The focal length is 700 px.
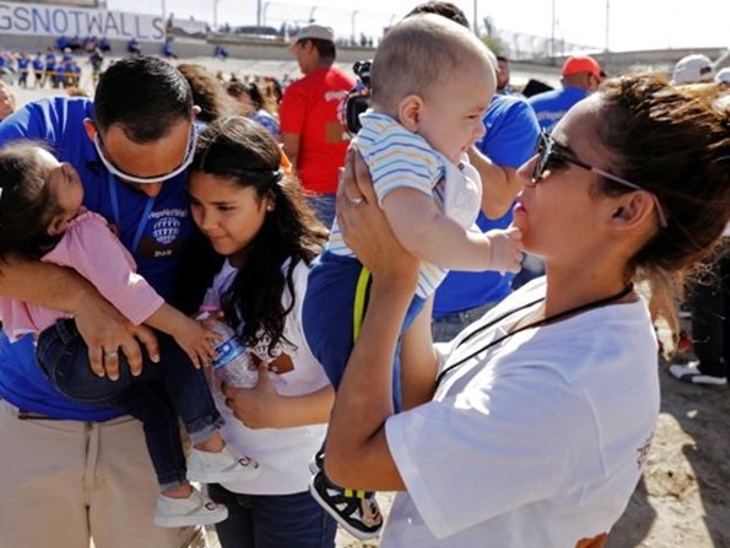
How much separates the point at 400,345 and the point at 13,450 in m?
1.22

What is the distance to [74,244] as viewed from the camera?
6.02 ft

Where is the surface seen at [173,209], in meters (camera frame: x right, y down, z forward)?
(-0.56, -0.19, 2.04)

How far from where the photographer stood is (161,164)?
189 cm

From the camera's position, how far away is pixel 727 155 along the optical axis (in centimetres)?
135

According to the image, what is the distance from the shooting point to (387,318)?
140 centimetres

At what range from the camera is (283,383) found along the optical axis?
208cm

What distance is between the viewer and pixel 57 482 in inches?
80.7

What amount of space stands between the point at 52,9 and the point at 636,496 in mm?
44197

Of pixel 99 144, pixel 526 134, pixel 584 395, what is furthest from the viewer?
pixel 526 134

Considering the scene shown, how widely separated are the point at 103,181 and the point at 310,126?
3.59 metres

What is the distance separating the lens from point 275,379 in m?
2.07

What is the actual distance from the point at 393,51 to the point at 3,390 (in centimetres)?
153

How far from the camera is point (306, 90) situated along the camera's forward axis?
5.44 meters

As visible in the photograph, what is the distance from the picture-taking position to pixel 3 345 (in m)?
2.18

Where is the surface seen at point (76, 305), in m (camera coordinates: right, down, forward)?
(-0.74, 0.08, 1.82)

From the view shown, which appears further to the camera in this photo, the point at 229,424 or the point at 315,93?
the point at 315,93

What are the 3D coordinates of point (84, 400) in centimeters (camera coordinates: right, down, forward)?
(-76, 35, 192)

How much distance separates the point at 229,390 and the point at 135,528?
1.81 ft

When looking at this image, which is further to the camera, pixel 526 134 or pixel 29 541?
pixel 526 134

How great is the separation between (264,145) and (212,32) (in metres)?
52.6

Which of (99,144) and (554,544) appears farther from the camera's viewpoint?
(99,144)

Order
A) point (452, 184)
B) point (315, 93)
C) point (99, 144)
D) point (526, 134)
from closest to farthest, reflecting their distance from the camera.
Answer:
point (452, 184), point (99, 144), point (526, 134), point (315, 93)
